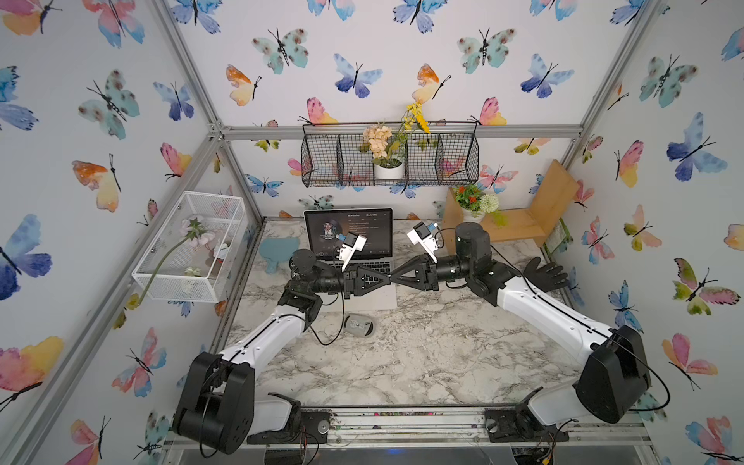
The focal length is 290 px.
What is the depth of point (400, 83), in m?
0.868
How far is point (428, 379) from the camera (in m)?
0.836
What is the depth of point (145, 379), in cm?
68.9
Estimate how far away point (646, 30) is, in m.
0.735
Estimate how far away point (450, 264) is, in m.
0.647
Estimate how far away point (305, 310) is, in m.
0.605
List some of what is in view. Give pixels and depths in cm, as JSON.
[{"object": "green and white leaflet", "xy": [559, 233], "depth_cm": 112.0}, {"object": "yellow artificial flower", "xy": [414, 110], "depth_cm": 82.7}, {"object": "green artificial plant with flowers", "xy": [470, 197], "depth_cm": 97.4}, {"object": "pink artificial flower with stem", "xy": [193, 229], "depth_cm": 73.4}, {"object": "white pot with beige flowers", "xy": [388, 159], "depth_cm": 91.0}]
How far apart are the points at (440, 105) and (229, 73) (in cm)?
62.7
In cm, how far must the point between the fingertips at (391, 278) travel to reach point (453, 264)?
14.4
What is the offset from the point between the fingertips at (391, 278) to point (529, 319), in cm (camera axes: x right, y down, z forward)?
25.1, 6.0, -14.0
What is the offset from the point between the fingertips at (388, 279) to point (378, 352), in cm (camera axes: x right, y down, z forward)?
-2.8, 24.3, 19.4
